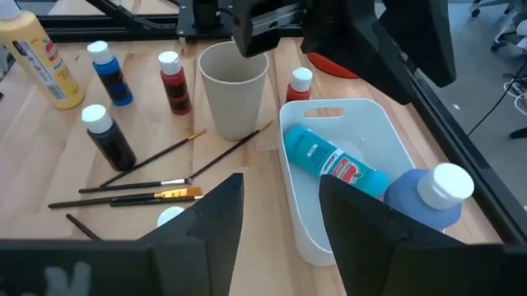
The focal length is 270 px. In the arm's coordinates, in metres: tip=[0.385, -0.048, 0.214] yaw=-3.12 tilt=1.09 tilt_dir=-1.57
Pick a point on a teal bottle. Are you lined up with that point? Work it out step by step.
Teal bottle: at (328, 163)
Going straight down, the gripper lands: below the image
Offset right in the image ≈ 0.079 m
Offset up in the image ≈ 0.147 m
Image right, in the arm's axes = (cos(yaw), sin(yaw)) = (cos(-3.12), sin(-3.12)) = (-1.000, -0.022)
Image up, in the arm's axes = (-sin(yaw), cos(yaw)) = (0.022, -1.000)
Move = offset right · image right + offset up · image up = 0.079 · (-1.000, -0.022) + 0.147 · (0.022, -1.000) = (-0.076, -0.149) m
Target = tip + move = (0.385, -0.048) + (-0.076, -0.149) = (0.309, -0.197) m
Distance to move = √((-0.076)² + (-0.149)²) = 0.167 m
Lined up (within 0.02 m)? 0.167 ≥ 0.02, so no
